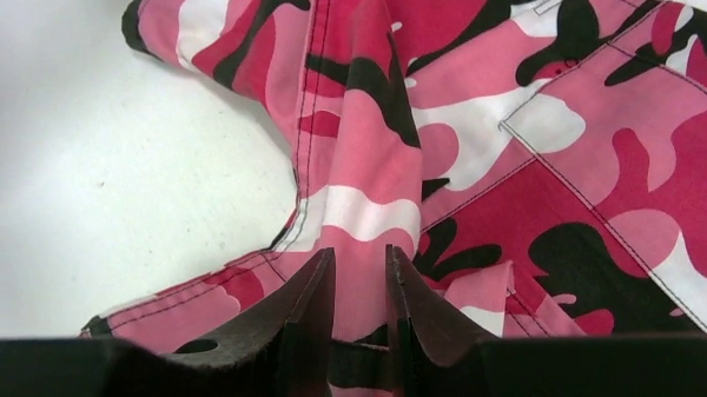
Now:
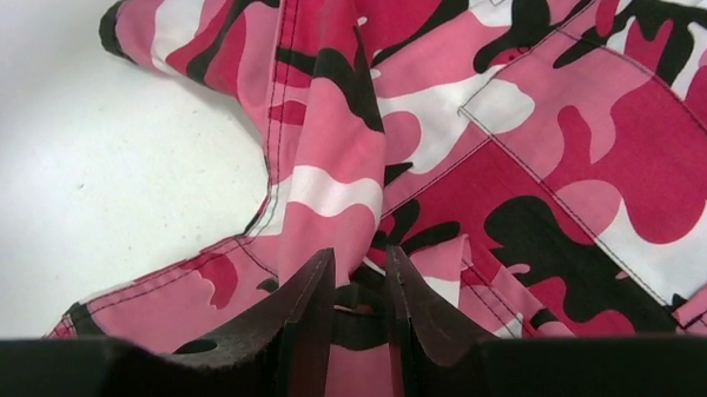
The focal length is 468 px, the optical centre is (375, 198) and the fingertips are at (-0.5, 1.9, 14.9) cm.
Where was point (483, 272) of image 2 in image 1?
[527, 301]
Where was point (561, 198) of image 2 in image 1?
[614, 227]
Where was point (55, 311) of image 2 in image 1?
[72, 315]
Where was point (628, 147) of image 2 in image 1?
[689, 176]
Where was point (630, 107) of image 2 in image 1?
[693, 134]
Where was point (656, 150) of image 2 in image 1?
out of view
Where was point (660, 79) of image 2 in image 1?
out of view
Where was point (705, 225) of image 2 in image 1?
out of view
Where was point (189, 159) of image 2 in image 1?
[214, 161]
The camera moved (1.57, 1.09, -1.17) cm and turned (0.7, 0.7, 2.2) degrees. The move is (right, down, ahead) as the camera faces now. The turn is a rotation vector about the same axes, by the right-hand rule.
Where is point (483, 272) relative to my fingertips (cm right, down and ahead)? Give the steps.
In image 1: (527, 301)
Lens distortion: small
Corrected for the turn = (527, 301) rotated by (-0.7, -0.7, -2.2) degrees = (525, 301)
Disparity in x = 525 − 483 = 42 px
Pixels from centre = 525 − 375 = 150 px
Depth = (focal length × move right − pixels from centre × move ahead) / disparity = (468 × 1.57 − 150 × (-1.17)) / 42 = (734.76 − (-175.5)) / 42 = 910.26 / 42 = 21.7 cm
Right of the camera = (x − centre x) × depth / focal length = (483 − 375) × 21.7 / 468 = 5.0 cm
Down from the camera = (y − centre y) × depth / focal length = (272 − 198) × 21.7 / 468 = 3.4 cm
Offset = (right, down, depth) − fingertips = (5.0, 3.4, 21.7) − (-0.5, 1.9, 14.9) = (5.5, 1.5, 6.8) cm
If I closed now, would that point be between the fingertips? no
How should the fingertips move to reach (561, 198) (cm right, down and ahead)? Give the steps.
In image 1: (614, 227)
Lens distortion: small
Corrected for the turn = (614, 227) rotated by (-0.7, -0.7, -2.2) degrees = (608, 224)
Disparity in x = 608 − 561 = 47 px
Pixels from centre = 608 − 375 = 233 px
Depth = (focal length × move right − pixels from centre × move ahead) / disparity = (468 × 1.57 − 233 × (-1.17)) / 47 = (734.76 − (-272.61)) / 47 = 1007.37 / 47 = 21.4 cm
Right of the camera = (x − centre x) × depth / focal length = (561 − 375) × 21.4 / 468 = 8.5 cm
Down from the camera = (y − centre y) × depth / focal length = (198 − 198) × 21.4 / 468 = 0.0 cm
Offset = (right, down, depth) − fingertips = (8.5, 0.0, 21.4) − (-0.5, 1.9, 14.9) = (9.0, -1.9, 6.5) cm
If I closed now, would that point be between the fingertips? no
